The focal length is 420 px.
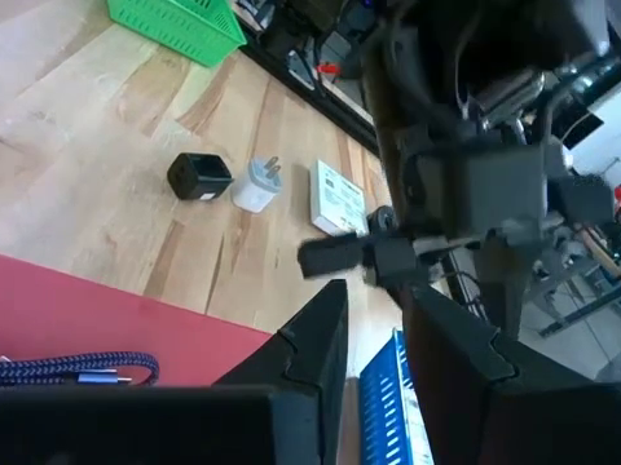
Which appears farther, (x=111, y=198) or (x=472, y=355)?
(x=111, y=198)

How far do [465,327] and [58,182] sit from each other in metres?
0.30

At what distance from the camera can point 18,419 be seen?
0.04 meters

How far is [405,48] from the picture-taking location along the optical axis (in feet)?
0.73

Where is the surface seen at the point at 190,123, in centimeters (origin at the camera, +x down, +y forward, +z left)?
(-11.1, 43.9, 12.0)

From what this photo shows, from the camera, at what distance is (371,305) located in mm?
453

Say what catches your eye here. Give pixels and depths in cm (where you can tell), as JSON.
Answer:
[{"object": "blue braided cable", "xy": [48, 375]}, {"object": "white card", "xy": [339, 200], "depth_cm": 51.2}, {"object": "tiny dark block", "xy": [201, 175], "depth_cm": 35.0}]

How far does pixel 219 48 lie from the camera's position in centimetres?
51.3

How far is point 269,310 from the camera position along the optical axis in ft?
1.15

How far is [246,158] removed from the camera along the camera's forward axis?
470 mm

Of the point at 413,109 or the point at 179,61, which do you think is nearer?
the point at 413,109

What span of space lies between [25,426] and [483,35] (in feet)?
0.72

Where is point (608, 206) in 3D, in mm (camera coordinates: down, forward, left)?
(-15, 226, -170)

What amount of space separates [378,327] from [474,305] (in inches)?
8.05

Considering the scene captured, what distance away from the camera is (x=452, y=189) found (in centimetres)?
18.7

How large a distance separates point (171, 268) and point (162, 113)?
0.595 feet

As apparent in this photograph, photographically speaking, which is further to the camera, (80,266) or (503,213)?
(80,266)

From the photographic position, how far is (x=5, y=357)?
211mm
